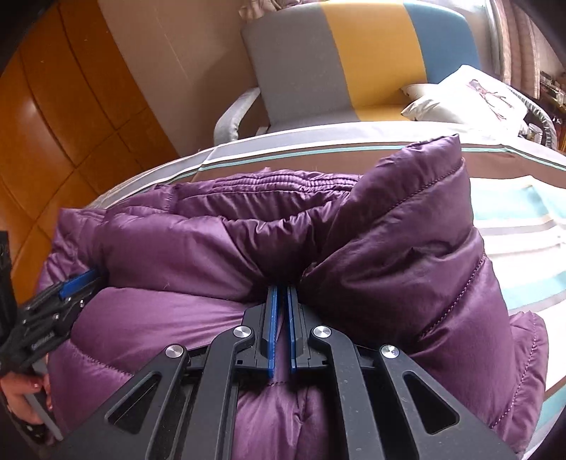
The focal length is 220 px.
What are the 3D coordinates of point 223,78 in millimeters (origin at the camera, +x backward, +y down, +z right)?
(-1012, -934, -349)

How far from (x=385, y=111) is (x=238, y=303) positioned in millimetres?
857

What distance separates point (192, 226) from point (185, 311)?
1.87 inches

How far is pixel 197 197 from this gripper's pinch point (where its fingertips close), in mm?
89

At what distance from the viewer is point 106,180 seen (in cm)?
93.0

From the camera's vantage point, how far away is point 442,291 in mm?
69

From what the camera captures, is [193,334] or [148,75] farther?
[148,75]

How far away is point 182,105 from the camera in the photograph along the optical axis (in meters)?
1.17

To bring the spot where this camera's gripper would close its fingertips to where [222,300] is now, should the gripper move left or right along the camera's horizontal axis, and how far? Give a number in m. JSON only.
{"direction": "left", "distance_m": 0.034}

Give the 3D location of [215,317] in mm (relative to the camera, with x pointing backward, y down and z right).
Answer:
(-101, 41, -33)

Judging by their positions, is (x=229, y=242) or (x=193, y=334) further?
(x=229, y=242)

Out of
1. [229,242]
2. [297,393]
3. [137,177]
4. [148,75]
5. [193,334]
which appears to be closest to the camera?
[297,393]

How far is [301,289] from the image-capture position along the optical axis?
109 mm

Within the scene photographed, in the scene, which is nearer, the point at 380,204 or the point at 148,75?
the point at 380,204

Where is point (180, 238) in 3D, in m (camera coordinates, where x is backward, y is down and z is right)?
(-0.114, 0.001, -0.057)

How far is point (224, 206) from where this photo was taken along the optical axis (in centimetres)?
13.7

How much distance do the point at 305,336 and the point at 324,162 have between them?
0.20 metres

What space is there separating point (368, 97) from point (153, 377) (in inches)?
38.67

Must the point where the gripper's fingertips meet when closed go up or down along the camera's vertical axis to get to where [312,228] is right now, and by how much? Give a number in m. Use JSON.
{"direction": "up", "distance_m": 0.041}

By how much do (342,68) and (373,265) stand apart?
0.91 metres

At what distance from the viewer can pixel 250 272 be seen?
0.12 meters

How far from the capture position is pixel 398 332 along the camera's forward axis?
75mm

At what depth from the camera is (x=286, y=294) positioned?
4.42 inches

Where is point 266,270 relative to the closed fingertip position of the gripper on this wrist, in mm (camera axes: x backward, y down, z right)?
(10, -18, -10)

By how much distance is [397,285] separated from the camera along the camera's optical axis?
74mm

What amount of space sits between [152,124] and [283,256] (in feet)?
5.46

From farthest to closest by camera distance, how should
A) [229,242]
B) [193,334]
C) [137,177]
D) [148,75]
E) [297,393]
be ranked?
[148,75]
[137,177]
[229,242]
[193,334]
[297,393]
